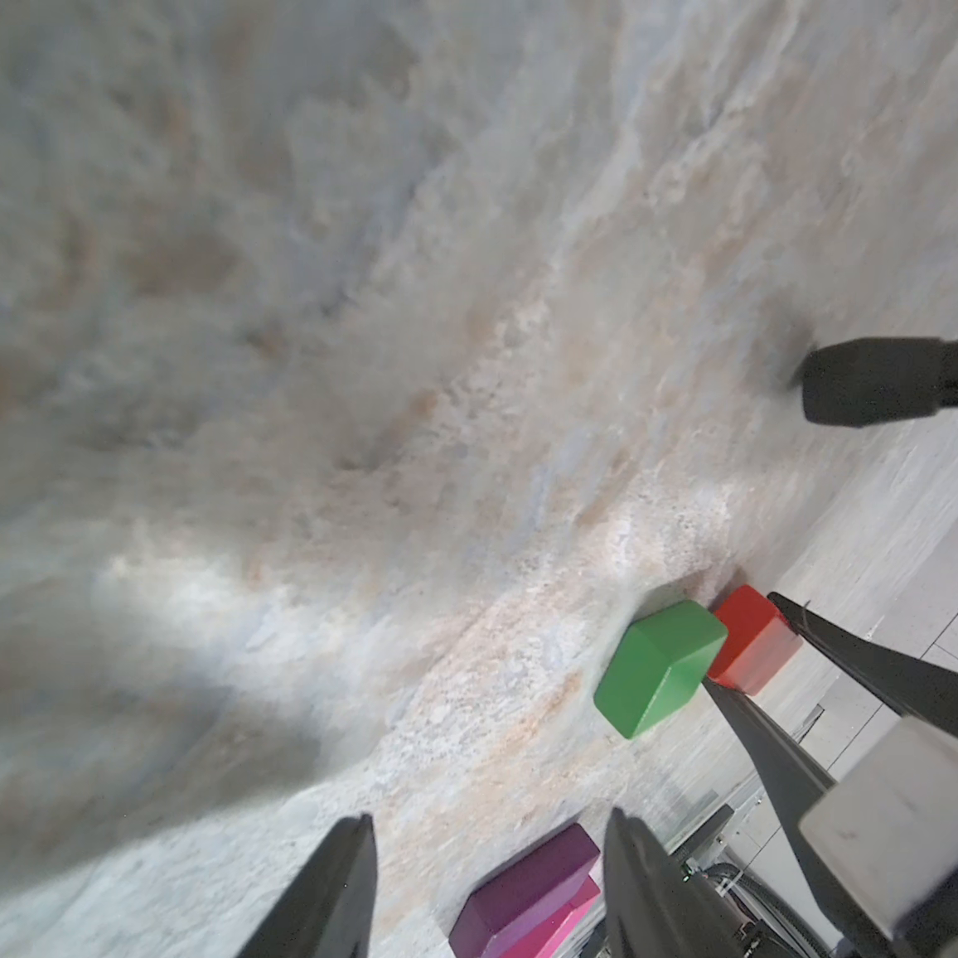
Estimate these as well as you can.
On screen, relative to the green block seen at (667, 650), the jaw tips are lower.
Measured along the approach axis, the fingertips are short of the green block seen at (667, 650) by 2.0in.
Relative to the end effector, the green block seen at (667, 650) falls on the right.
